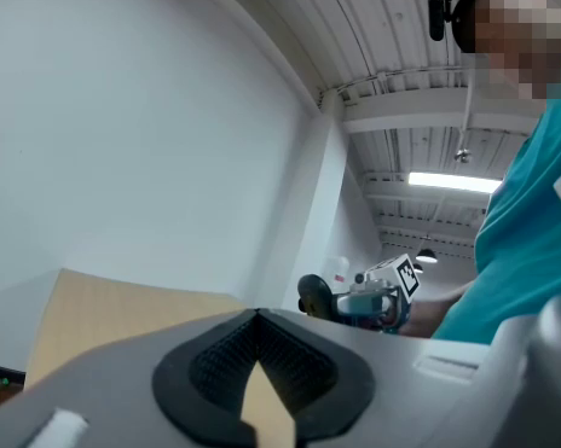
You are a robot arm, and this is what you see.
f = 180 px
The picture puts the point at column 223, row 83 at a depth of 37.8 inches.
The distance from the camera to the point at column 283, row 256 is 57.4 inches.
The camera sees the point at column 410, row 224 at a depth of 173.6 inches.
